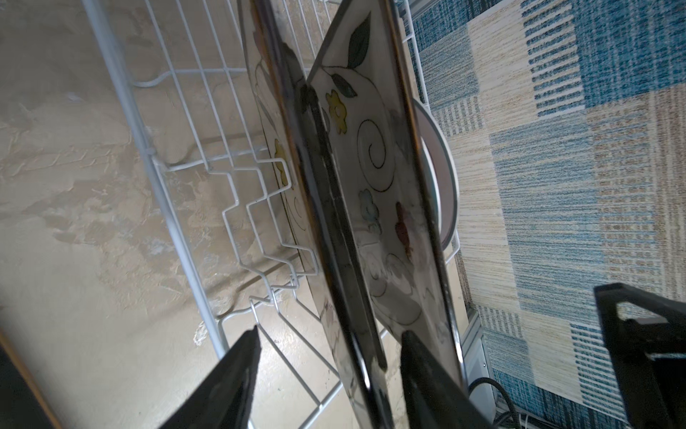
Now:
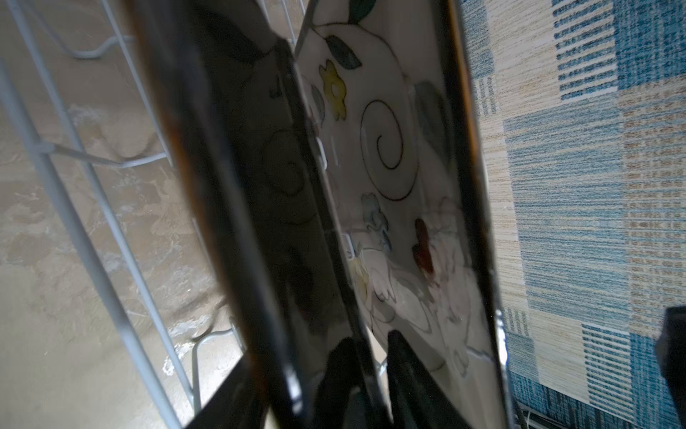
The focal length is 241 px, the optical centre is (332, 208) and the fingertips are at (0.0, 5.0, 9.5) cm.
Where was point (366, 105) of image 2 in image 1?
[360, 123]
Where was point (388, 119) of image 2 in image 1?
[376, 133]
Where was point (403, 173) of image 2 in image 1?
[386, 171]
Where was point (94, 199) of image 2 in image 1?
[147, 195]
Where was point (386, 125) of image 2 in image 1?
[374, 137]
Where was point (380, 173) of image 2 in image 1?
[371, 171]
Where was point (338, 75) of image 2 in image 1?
[340, 101]
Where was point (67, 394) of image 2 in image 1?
[121, 352]
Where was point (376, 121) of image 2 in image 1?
[368, 134]
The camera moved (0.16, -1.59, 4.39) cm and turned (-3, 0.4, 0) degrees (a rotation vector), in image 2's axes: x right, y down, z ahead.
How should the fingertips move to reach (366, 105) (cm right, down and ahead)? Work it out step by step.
In image 1: (360, 123)
Lens distortion: small
Corrected for the turn = (360, 123) rotated by (3, -0.4, 0) degrees = (359, 109)
Parallax in x = 359 - 366 = -7 px, too small to triangulate
Depth by eye ~ 11.5 cm
Right of the camera ~ 1.6 cm
Down from the camera ~ -4.6 cm
Offset = (right, down, depth) - fingertips = (1.6, -4.6, 11.5) - (0.0, 5.0, 9.5) = (1.6, -9.6, 2.0) cm
Between the fingers? no
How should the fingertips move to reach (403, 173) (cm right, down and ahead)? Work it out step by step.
In image 1: (386, 171)
Lens distortion: small
Corrected for the turn = (386, 171) rotated by (3, -0.4, 0) degrees = (385, 158)
Parallax in x = 385 - 403 = -18 px
Pixels from centre = 385 - 332 = 53 px
Depth = (focal length * move right - pixels from centre * move ahead) / parallax = (241 * 0.16 - 53 * 4.39) / (-18) = (38.56 - 232.67) / (-18) = -194.11 / (-18) = 10.8 cm
Right of the camera = (x - centre x) * depth / focal length = (403 - 332) * 10.8 / 241 = 3.2 cm
Down from the camera = (y - centre y) * depth / focal length = (173 - 208) * 10.8 / 241 = -1.6 cm
Offset = (right, down, depth) - fingertips = (3.2, -1.6, 10.8) - (0.0, 5.0, 9.5) = (3.2, -6.6, 1.3) cm
Between the fingers? no
